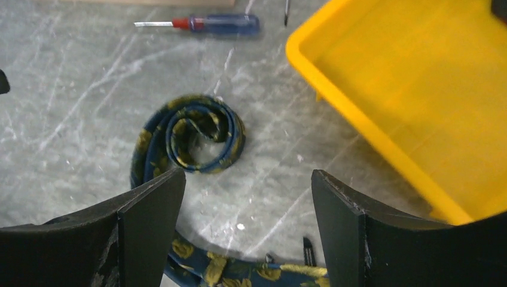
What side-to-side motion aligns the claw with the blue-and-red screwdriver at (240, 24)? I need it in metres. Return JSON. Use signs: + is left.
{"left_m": 0.015}
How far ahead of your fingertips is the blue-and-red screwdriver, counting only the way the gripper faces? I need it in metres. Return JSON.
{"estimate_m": 0.205}
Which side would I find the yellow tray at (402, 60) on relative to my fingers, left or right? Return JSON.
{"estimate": "right"}
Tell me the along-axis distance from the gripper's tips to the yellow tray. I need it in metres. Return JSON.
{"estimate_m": 0.155}
